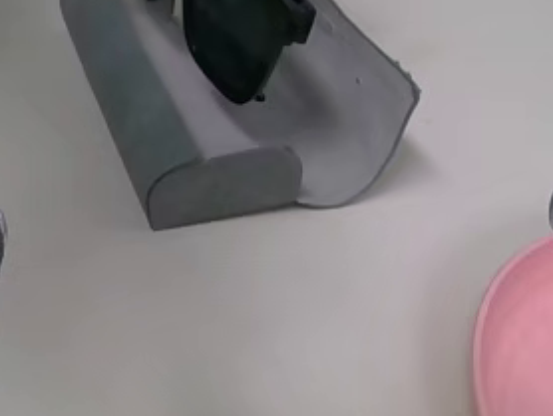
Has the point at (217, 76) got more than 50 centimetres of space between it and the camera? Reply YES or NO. NO
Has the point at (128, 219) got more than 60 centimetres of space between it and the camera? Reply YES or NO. NO
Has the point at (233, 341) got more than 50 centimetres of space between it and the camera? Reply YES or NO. NO
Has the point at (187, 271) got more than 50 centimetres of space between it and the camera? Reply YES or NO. NO
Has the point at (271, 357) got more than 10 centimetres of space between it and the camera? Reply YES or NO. YES
